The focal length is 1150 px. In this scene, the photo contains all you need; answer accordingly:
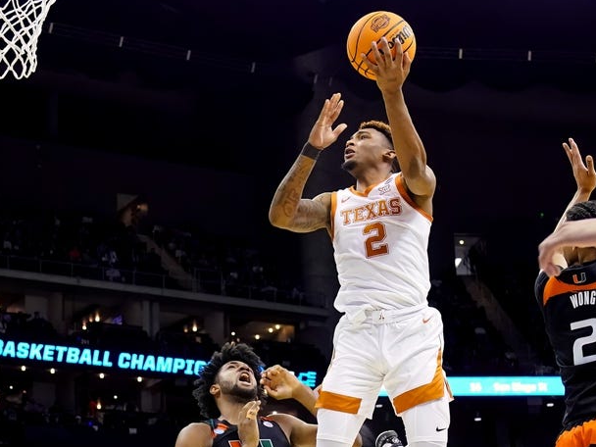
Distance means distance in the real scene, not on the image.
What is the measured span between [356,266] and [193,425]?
145cm

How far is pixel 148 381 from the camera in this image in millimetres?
39174

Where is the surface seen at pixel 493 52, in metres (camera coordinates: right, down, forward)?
(5.31, -4.66, 31.11)

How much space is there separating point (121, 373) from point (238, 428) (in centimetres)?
2860

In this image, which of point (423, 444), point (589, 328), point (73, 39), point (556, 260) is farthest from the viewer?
point (73, 39)

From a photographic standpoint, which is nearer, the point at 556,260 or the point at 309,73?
the point at 556,260

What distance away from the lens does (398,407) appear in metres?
7.05

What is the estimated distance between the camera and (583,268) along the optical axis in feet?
19.6

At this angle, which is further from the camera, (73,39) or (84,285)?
(84,285)

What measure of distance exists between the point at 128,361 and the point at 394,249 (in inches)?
1078

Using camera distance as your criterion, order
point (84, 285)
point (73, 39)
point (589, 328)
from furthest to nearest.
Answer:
point (84, 285), point (73, 39), point (589, 328)

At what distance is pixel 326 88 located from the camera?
113ft

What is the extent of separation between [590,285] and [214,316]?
34.0 meters

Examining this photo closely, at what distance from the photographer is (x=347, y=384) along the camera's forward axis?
276 inches

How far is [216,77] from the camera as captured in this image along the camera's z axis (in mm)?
33479

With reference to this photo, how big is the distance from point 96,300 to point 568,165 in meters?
16.4

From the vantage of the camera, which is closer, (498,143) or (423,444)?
(423,444)

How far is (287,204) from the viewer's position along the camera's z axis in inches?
290

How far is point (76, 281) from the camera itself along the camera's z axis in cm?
3573

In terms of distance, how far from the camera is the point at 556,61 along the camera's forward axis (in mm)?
30988

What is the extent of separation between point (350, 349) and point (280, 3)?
82.2 ft

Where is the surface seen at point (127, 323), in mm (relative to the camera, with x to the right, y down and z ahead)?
(-5475, 3254, 37540)

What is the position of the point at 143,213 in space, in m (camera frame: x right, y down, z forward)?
(-5.33, -0.34, 40.44)
